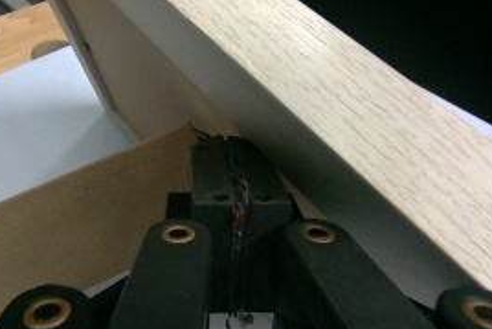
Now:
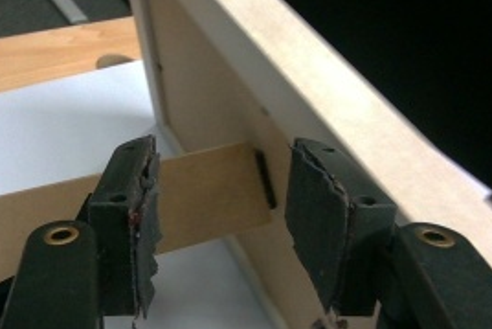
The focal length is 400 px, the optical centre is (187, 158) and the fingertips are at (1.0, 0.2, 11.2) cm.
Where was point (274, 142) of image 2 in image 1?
[212, 118]
